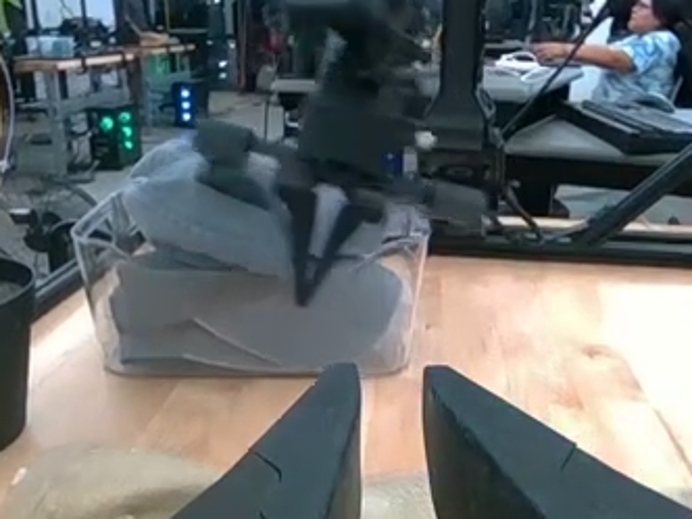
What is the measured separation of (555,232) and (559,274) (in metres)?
0.083

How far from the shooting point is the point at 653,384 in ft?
1.596

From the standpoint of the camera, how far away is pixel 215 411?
1.448 feet

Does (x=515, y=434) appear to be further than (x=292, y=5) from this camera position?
No

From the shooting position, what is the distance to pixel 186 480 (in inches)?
10.94

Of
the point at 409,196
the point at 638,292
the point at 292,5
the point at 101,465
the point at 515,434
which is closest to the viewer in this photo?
the point at 515,434

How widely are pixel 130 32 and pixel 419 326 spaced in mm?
4071

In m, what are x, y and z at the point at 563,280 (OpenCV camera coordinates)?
(0.217, 0.021, 0.684)

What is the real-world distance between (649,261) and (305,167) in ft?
1.581

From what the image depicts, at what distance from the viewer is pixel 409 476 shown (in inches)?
14.89

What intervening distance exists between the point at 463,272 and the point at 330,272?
0.960 feet

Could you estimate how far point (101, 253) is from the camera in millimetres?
463

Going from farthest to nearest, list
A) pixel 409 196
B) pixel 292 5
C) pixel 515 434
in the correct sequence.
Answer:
pixel 409 196 > pixel 292 5 > pixel 515 434

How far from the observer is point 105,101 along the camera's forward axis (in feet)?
12.683

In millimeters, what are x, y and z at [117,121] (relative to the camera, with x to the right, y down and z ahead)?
(-1311, -788, 3826)

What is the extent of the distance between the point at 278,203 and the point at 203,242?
59 mm

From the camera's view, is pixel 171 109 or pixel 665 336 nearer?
pixel 665 336

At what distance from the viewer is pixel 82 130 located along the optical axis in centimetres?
374.3

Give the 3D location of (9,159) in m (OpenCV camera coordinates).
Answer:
(-1.771, -0.526, 3.473)

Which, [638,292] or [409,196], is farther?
[638,292]

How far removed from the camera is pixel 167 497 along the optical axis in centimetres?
26.9

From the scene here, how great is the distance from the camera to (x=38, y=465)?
290 millimetres

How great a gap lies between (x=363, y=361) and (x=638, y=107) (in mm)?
890
